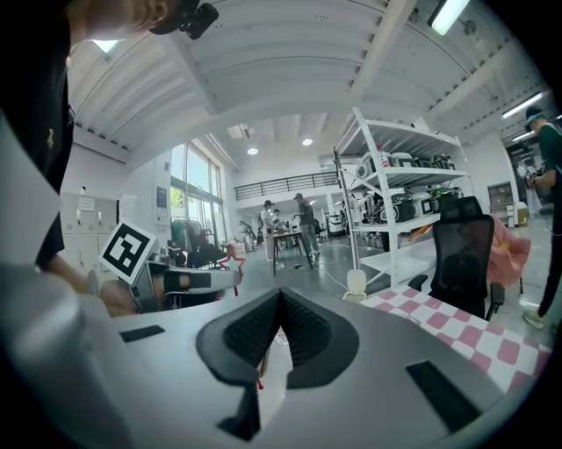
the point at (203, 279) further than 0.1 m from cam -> yes
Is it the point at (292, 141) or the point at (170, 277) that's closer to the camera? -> the point at (170, 277)
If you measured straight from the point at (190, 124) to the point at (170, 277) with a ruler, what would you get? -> 2.19 m
